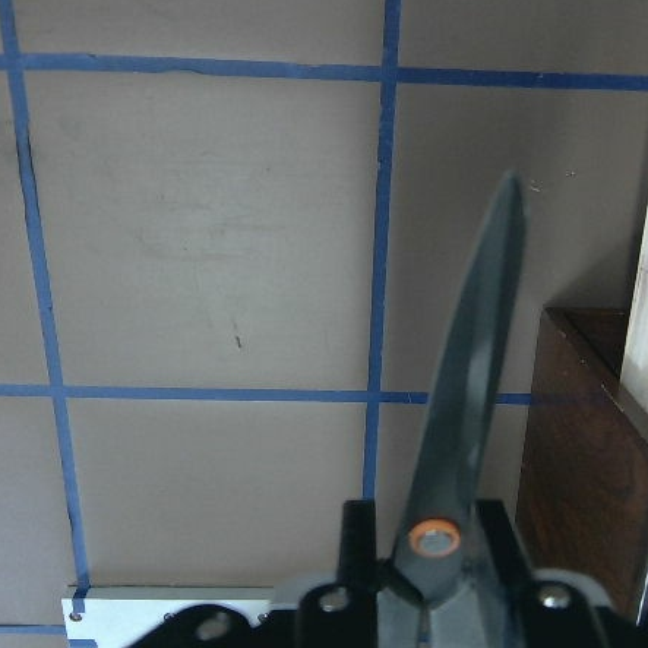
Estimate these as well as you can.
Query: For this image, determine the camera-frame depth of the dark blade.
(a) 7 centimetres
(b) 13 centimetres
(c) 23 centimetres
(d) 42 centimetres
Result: b
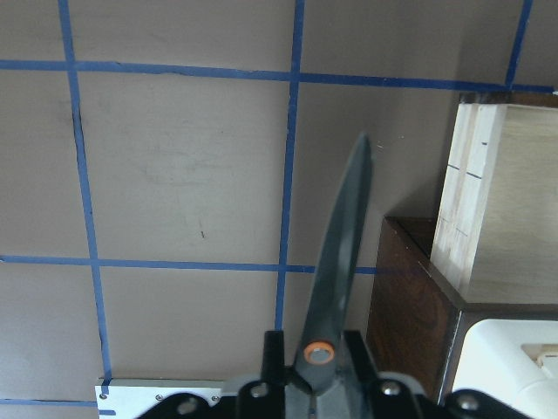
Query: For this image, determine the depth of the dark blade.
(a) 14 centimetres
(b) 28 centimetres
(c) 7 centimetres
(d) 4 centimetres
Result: a
